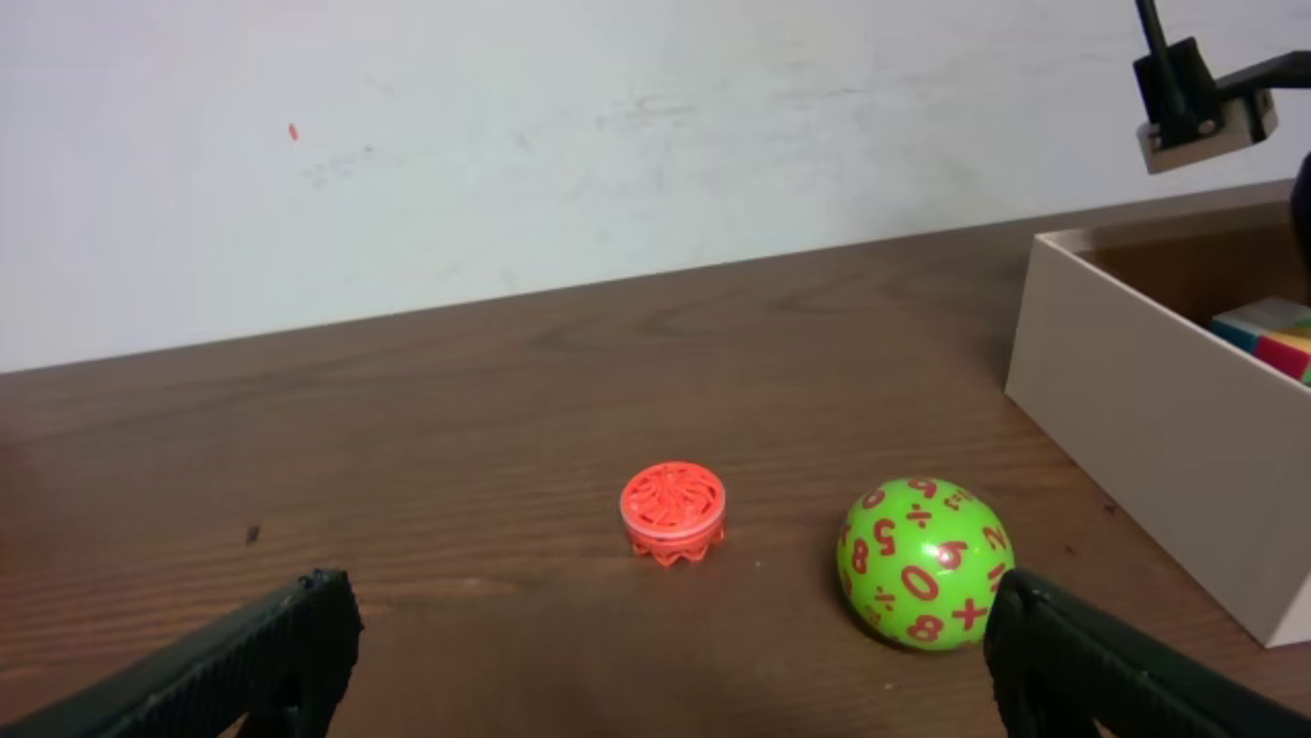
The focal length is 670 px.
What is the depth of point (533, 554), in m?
0.335
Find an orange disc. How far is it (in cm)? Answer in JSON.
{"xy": [670, 501], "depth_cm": 32.1}
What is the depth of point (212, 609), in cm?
32.6
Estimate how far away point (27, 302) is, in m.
0.554
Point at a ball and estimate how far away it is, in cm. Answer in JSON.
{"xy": [926, 554], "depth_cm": 23.4}
